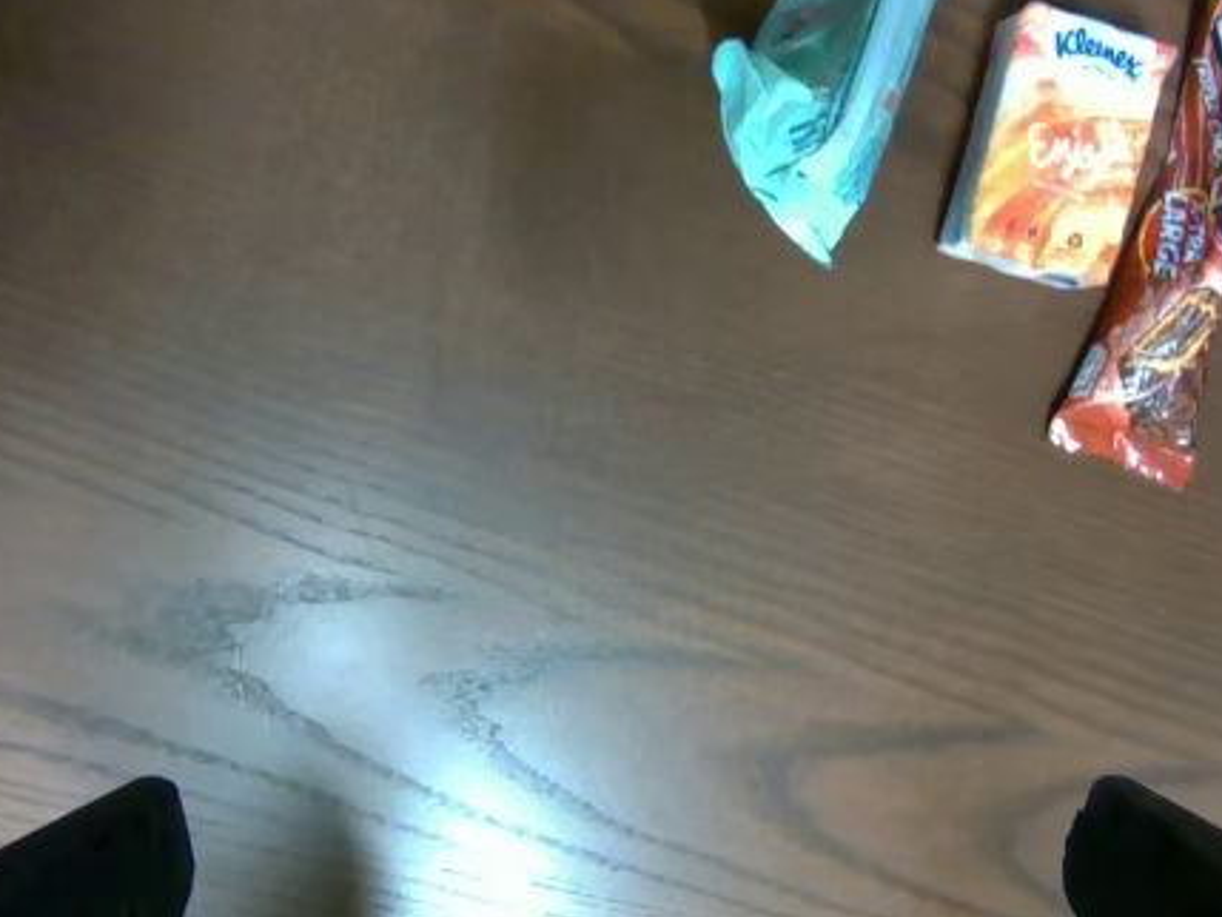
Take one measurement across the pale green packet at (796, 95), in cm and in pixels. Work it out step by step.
True size ~ 5.6 cm
Endpoints: (713, 65), (890, 129)
Apparent size = sqrt((890 - 713)**2 + (129 - 65)**2) = 188 px
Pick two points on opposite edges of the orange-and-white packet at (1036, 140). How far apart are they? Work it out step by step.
True size ~ 5.2 cm
Endpoints: (976, 123), (1137, 170)
Apparent size = sqrt((1137 - 976)**2 + (170 - 123)**2) = 168 px
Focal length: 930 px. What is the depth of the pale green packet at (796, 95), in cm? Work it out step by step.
Depth = focal length * true size / apparent size = 930 * 5.6 / 188 = 27.7 cm
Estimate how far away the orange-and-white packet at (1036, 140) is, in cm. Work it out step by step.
Depth = focal length * true size / apparent size = 930 * 5.2 / 168 = 28.8 cm
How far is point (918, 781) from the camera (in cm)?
34.4
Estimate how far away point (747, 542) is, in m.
0.320
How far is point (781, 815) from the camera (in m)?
0.340
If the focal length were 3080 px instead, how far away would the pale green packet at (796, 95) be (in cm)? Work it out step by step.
Depth = focal length * true size / apparent size = 3080 * 5.6 / 188 = 91.7 cm
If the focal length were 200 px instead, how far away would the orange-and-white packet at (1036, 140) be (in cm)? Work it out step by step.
Depth = focal length * true size / apparent size = 200 * 5.2 / 168 = 6.2 cm
